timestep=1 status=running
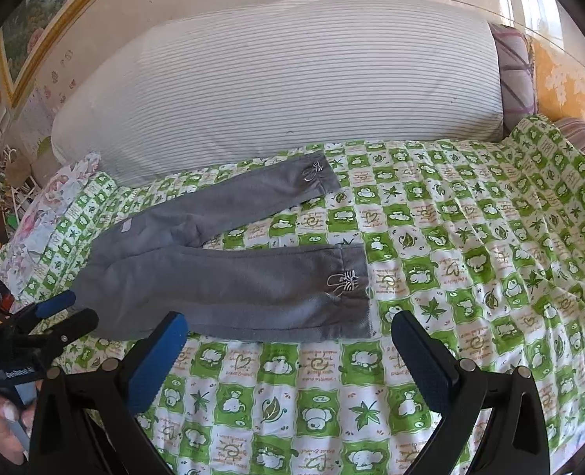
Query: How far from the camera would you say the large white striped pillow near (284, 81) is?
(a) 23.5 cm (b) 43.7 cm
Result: (b)
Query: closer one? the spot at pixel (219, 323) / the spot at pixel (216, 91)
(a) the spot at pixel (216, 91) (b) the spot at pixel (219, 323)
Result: (b)
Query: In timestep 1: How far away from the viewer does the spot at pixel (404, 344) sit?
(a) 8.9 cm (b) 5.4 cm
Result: (a)
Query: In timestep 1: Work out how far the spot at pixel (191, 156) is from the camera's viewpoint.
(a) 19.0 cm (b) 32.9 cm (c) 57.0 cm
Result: (c)
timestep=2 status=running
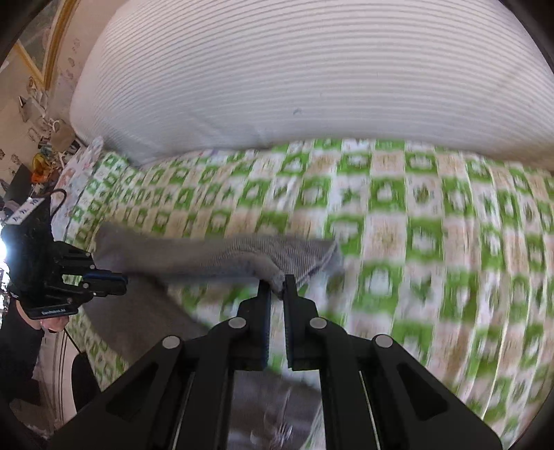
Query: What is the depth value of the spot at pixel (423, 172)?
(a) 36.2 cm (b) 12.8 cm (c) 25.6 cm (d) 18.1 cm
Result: (d)
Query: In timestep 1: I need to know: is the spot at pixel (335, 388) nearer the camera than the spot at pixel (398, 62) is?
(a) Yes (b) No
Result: (a)
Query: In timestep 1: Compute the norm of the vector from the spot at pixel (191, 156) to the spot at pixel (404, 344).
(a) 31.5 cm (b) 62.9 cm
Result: (b)
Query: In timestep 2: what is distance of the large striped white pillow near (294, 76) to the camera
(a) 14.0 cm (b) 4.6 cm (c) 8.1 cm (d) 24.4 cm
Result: (d)
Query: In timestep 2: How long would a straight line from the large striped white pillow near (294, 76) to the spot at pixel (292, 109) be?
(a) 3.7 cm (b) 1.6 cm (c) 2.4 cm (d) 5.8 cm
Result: (d)
